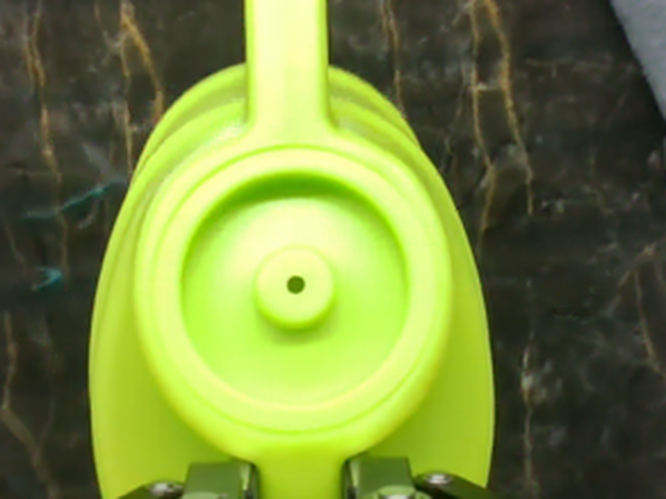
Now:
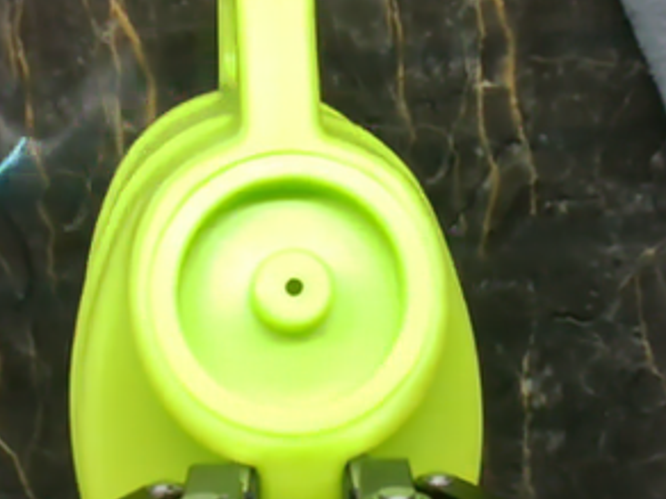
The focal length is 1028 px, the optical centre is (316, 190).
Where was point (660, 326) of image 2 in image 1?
[661, 324]
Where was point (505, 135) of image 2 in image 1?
[500, 136]
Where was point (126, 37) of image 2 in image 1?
[136, 47]
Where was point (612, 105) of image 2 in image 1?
[606, 107]
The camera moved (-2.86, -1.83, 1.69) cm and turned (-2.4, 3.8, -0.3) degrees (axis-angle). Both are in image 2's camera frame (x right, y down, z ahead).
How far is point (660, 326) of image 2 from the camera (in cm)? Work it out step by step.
Same point in image 1: (661, 324)
Lens distortion: small
Corrected for the turn = (661, 324) rotated by (2.4, -3.8, 0.3) degrees = (585, 280)
Shift in x = 585 - 660 = -75 px
Pixels from centre = 585 - 316 = 269 px
Depth = (focal length · move right - pixels from centre · move ahead) / shift = (1028 · (-2.86) - 269 · 1.69) / (-75) = (-2940.08 - 454.61) / (-75) = -3394.69 / (-75) = 45.3 cm
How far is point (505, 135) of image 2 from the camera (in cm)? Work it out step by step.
Same point in image 1: (500, 136)
Lens distortion: small
Corrected for the turn = (500, 136) rotated by (2.4, -3.8, 0.3) degrees = (431, 94)
Shift in x = 431 - 505 = -74 px
Pixels from centre = 431 - 316 = 115 px
Depth = (focal length · move right - pixels from centre · move ahead) / shift = (1028 · (-2.86) - 115 · 1.69) / (-74) = (-2940.08 - 194.35) / (-74) = -3134.43 / (-74) = 42.4 cm
